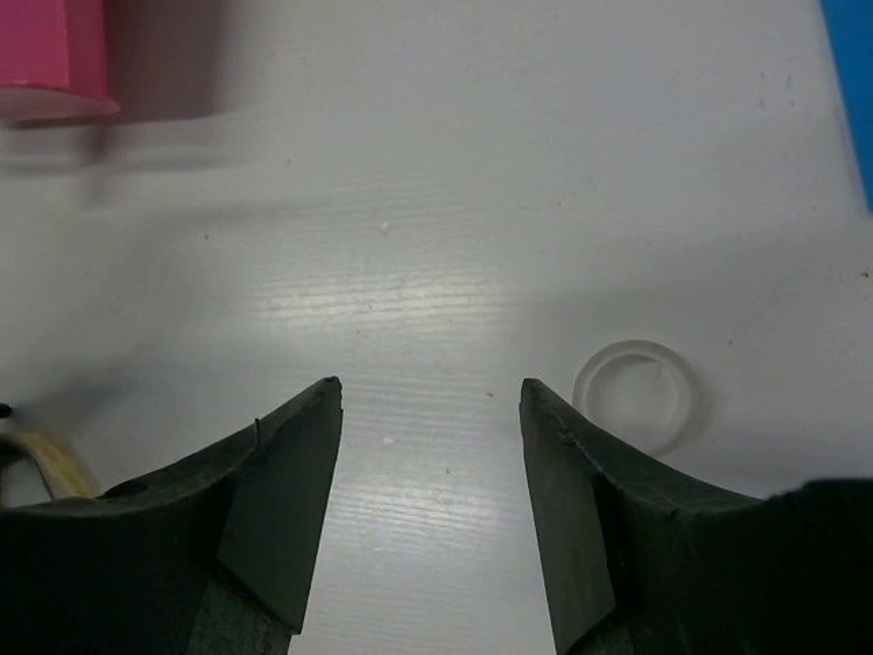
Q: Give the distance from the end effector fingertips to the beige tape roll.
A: approx. 0.271 metres
